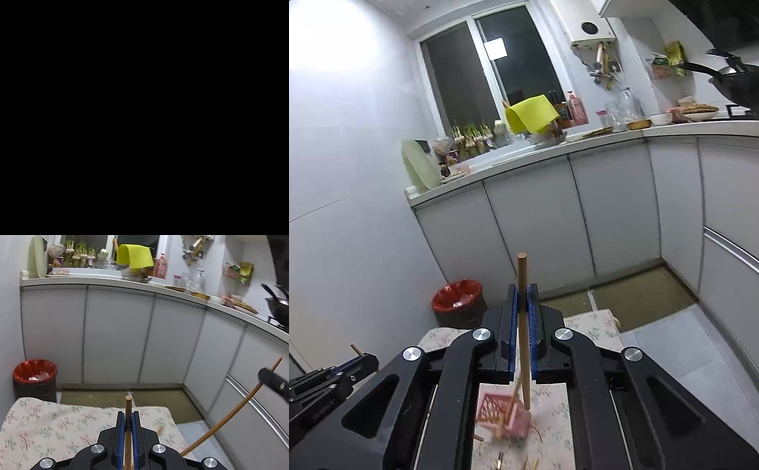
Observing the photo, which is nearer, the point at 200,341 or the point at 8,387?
the point at 8,387

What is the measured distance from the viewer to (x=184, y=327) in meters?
1.103

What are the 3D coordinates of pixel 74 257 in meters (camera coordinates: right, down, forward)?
(-0.571, -0.845, 1.154)

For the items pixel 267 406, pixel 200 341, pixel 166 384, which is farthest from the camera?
pixel 166 384

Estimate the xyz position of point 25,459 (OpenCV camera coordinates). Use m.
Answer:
(-0.323, 0.278, 0.285)

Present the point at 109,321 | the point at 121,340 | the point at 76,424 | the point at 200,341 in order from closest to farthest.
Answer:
the point at 76,424 → the point at 109,321 → the point at 121,340 → the point at 200,341

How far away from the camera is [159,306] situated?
0.991 m

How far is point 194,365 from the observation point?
119.9 centimetres

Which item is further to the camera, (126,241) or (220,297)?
(126,241)

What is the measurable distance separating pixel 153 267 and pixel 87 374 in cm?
115.5

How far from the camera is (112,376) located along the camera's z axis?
3.593ft

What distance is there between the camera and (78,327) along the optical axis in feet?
2.924

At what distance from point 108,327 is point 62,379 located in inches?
18.05

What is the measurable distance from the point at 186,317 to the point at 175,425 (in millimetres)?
743

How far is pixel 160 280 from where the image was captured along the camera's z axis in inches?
56.67

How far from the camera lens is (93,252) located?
4.015ft

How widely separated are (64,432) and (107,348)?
0.642m

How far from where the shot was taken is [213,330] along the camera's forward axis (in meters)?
1.017

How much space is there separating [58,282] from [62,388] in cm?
70.3

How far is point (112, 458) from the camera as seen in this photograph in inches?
2.61

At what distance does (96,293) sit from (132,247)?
48.3cm

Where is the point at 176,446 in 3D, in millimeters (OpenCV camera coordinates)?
(110, 300, 462)

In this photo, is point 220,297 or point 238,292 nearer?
point 220,297
